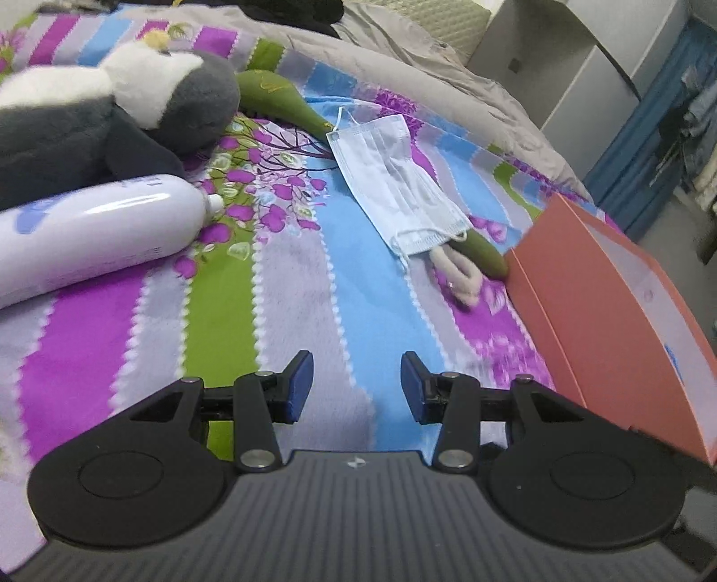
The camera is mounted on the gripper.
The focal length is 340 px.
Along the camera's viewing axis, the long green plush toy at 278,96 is 0.380 m out.
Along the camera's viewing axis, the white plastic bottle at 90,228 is 0.151 m out.
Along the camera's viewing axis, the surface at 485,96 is 0.829 m out.
